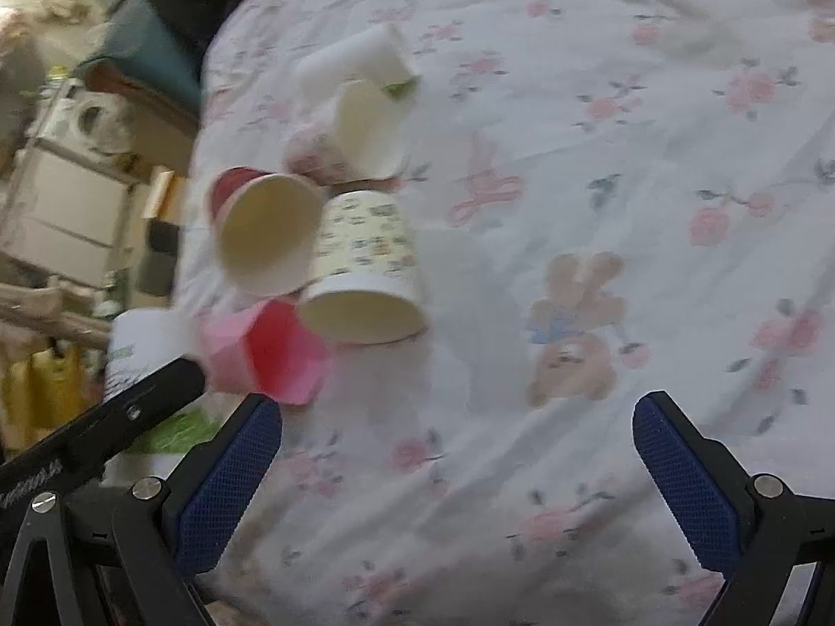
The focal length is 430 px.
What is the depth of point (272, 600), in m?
0.213
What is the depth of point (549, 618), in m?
0.151
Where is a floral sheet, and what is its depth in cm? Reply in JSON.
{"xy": [701, 167], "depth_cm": 19.2}
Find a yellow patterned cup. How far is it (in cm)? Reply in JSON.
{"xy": [362, 296], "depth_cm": 20.9}
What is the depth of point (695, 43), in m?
0.209
